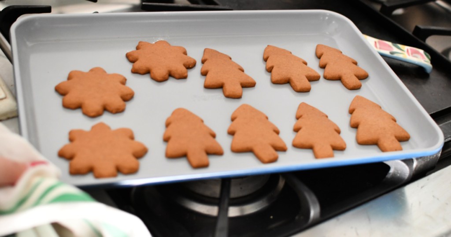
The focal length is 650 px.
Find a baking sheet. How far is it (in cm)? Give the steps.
Location: (156, 98)
Edges: (14, 73), (428, 114)
Apparent size = √((428 - 14)² + (114 - 73)²) = 416 px
True size ≈ 40.6 cm
Distance = focal length · true size / apparent size = 650 · 40.6 / 416 = 63.4 cm
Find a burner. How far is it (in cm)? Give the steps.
Location: (210, 193)
Edges: (132, 197), (279, 192)
Apparent size = √((279 - 132)² + (197 - 192)²) = 147 px
True size ≈ 12.6 cm
Distance = focal length · true size / apparent size = 650 · 12.6 / 147 = 55.7 cm
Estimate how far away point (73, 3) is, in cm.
73.1
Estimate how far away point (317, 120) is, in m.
0.606
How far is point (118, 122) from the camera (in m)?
0.582
